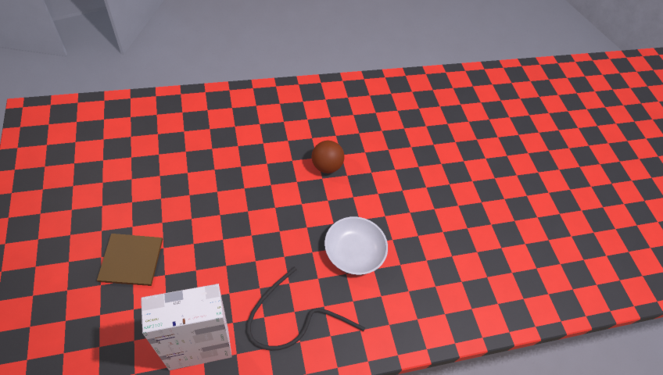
Query: Would you say the ball at pixel (327, 156) lies more than 40 centimeters from where the camera is?
Result: yep
Query: Tell me how far into the scene the box at pixel (187, 326) sits, measured from the camera.
Result: roughly 55.4 centimeters
Query: Find the depth of the tile at pixel (130, 259).
Result: roughly 76.1 centimeters
Query: Looking at this photo, what's the depth of the bowl at pixel (356, 245)?
Result: roughly 82.1 centimeters
Query: Which is at less depth: the point at (44, 320) or the point at (64, 60)?
Result: the point at (44, 320)
Query: Depth to the point at (315, 283), please.
Result: roughly 78.2 centimeters
Query: How far does the camera sit from the point at (308, 26)?
Result: roughly 248.9 centimeters
Query: Can you tell how far the point at (234, 338) is from the camera?
Result: roughly 72.2 centimeters
